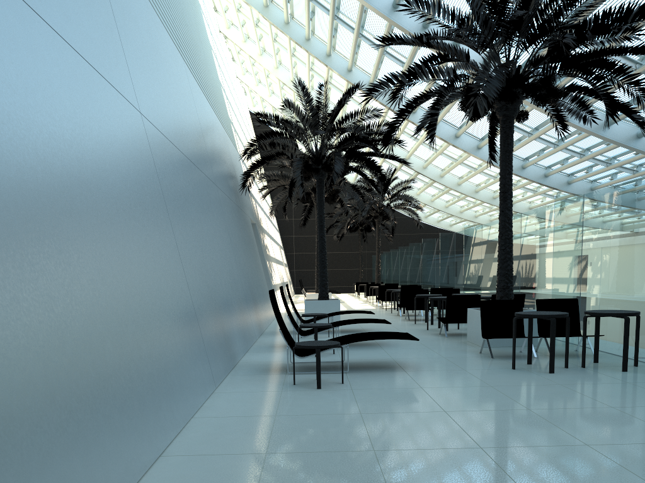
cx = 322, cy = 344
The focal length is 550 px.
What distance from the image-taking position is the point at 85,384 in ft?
10.5

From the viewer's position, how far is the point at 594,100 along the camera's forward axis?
14.2 meters

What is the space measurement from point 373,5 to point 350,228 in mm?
21884

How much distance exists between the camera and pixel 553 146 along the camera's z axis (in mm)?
18387

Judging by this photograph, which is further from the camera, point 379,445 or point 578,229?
point 578,229

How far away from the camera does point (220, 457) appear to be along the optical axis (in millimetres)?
4101

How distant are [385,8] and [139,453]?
1503 cm

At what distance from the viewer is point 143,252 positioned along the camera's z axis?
502cm

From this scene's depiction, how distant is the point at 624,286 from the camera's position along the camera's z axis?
8.35 m

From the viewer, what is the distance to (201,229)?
8261 mm

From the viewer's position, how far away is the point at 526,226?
12082 mm

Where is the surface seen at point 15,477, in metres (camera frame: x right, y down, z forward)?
(-1.31, 0.57, 2.35)

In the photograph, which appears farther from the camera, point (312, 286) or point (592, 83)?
point (312, 286)

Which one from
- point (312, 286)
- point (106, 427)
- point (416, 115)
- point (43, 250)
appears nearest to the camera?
point (43, 250)

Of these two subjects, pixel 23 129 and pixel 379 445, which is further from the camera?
pixel 379 445

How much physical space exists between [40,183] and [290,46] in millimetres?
22264

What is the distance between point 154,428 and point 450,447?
227 centimetres

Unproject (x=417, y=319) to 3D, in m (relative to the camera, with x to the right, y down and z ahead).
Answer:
(2.82, -0.72, 16.23)

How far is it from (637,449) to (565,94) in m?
8.91

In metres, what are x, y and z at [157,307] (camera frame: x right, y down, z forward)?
(-1.51, -0.33, 5.01)

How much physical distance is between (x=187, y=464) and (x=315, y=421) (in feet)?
4.69

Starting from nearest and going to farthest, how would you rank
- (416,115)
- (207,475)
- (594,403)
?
(207,475)
(594,403)
(416,115)

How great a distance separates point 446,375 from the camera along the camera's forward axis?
285 inches
